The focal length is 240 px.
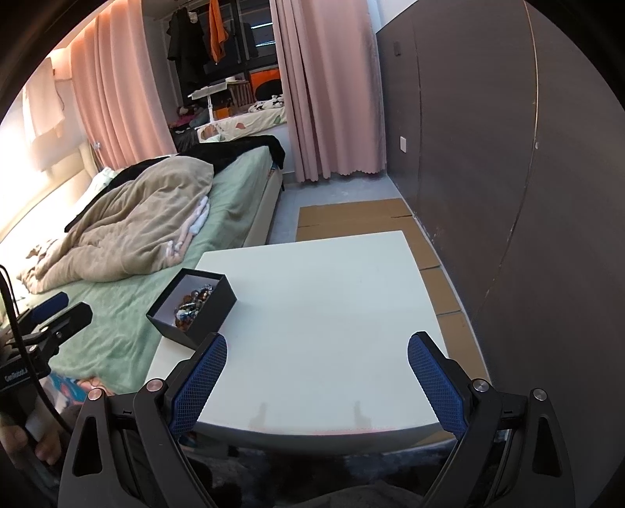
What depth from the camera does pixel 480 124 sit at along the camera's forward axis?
505 mm

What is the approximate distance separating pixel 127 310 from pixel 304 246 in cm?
42.9

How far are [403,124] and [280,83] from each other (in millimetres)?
1063

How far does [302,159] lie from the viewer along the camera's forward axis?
1.65m

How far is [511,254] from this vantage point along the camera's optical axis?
49.6 centimetres

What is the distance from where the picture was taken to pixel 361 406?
0.24 meters

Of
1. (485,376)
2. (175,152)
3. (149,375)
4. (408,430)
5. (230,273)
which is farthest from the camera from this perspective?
(175,152)

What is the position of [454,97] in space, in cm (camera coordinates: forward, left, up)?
(59.0, -49.4, 61.3)

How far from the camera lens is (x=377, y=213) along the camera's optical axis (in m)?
1.37

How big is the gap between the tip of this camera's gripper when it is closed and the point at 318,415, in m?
0.17

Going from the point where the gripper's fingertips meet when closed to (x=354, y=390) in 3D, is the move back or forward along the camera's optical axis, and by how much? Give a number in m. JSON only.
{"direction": "forward", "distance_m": 0.126}

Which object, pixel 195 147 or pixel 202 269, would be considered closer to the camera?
pixel 202 269

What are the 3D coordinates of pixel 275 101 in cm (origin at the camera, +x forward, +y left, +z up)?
(147.2, 30.5, 125.7)

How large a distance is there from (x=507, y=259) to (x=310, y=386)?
61.7 cm

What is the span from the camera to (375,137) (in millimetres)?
1515

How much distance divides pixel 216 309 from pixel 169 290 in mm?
104

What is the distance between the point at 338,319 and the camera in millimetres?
338

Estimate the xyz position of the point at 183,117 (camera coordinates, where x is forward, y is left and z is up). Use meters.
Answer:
(1.978, 1.470, 1.675)

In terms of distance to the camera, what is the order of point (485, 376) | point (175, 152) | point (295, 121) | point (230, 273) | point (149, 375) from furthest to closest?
point (175, 152) > point (295, 121) > point (485, 376) > point (230, 273) > point (149, 375)

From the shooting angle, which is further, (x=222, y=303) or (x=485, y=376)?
(x=485, y=376)

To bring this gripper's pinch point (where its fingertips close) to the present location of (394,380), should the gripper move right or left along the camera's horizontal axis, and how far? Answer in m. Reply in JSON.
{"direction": "right", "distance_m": 0.092}

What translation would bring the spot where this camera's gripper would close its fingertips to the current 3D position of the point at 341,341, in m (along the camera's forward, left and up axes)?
(0.181, -0.033, -0.060)

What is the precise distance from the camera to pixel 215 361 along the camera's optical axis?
0.308ft

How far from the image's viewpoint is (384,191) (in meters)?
1.59

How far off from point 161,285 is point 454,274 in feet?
3.32

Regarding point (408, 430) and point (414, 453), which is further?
point (414, 453)

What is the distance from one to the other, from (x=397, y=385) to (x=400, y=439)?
106 millimetres
